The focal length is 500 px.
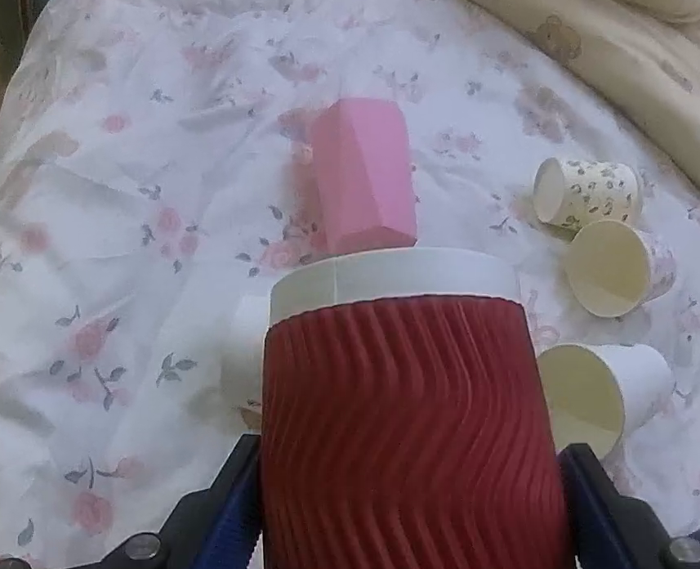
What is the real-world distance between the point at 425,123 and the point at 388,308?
34.4 cm

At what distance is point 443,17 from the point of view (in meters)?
0.51

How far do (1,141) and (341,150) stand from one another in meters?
0.28

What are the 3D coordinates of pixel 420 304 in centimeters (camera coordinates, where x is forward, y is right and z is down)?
(9.2, 1.3, 0.4)

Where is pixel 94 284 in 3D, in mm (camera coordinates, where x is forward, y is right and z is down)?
(238, -134, -2)

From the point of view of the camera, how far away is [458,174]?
379 mm

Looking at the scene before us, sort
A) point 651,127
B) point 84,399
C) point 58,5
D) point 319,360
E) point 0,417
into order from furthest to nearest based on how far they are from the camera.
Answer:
point 651,127 > point 58,5 > point 84,399 > point 0,417 > point 319,360

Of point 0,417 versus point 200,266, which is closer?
point 0,417

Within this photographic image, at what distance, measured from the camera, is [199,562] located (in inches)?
2.90

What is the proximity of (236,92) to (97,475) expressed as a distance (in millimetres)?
277

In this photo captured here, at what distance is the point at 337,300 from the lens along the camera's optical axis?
3.87 inches

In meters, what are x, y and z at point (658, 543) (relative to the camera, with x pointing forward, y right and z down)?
(0.067, 0.053, 0.045)

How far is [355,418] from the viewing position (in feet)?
0.28

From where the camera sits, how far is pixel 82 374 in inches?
8.79

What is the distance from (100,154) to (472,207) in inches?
10.21

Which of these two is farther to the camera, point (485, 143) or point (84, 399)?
point (485, 143)

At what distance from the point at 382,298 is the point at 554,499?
2.03 inches

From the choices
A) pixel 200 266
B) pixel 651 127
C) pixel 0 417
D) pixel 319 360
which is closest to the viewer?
pixel 319 360

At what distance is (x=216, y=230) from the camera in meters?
0.30

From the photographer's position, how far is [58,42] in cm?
34.2

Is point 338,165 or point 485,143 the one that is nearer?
point 338,165

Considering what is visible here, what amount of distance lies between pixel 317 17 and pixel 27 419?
1.377ft

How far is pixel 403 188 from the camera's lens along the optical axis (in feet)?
0.96
